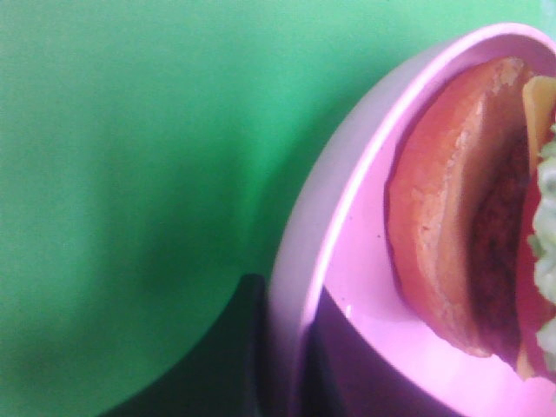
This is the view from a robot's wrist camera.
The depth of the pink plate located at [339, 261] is 12.4 centimeters.
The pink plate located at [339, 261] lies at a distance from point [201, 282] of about 3.9 centimeters.
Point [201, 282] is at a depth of 12.2 centimeters.
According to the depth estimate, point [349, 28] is 14.3 centimeters from the camera.
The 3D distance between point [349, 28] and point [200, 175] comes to 7.0 centimeters.
